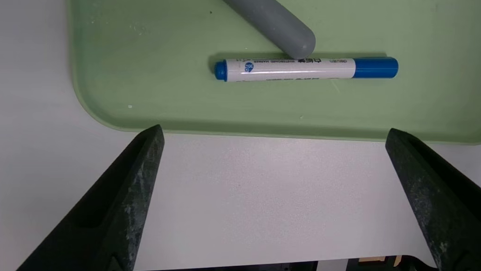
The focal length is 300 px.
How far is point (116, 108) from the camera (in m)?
0.22
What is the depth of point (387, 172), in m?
0.29
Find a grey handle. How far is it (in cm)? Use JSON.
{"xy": [265, 17], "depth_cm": 20.1}
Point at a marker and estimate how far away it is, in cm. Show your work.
Position in the image: (297, 68)
Opposite edges: (212, 70), (398, 68)
Size in pixels = √((398 - 212)² + (70 - 68)²) = 186 px
True size ≈ 14.7 cm
Depth = focal length · true size / size in pixels = 300 · 14.7 / 186 = 23.7 cm
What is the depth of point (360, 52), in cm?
24.3
